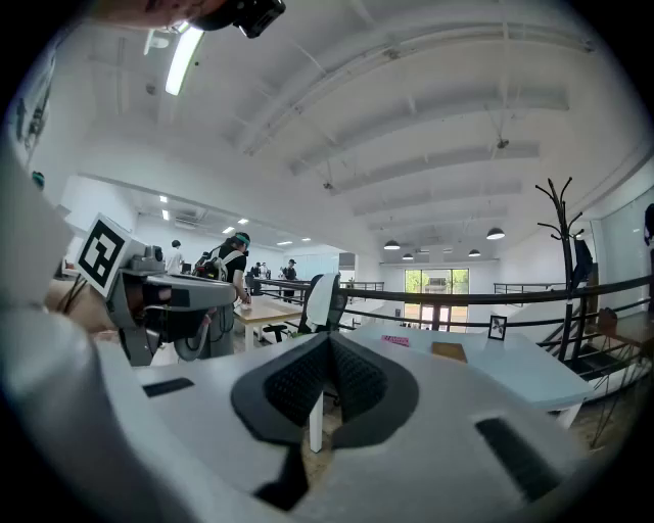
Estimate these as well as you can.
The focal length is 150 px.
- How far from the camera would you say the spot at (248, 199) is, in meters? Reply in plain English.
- Looking through the camera, the spot at (248, 199) is about 2.830 meters away.
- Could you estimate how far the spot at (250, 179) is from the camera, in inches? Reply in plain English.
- The estimated depth of the spot at (250, 179) from the camera is 109.4 inches.
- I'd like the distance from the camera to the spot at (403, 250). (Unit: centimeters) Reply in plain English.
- In this image, the depth of the spot at (403, 250) is roughly 697.6 centimeters.
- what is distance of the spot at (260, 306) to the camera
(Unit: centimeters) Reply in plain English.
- From where the picture was taken, the spot at (260, 306) is about 155.2 centimeters away.
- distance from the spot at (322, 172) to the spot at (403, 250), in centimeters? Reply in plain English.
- In the real scene, the spot at (322, 172) and the spot at (403, 250) are separated by 535.4 centimeters, point to point.
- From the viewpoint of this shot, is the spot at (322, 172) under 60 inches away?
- No.
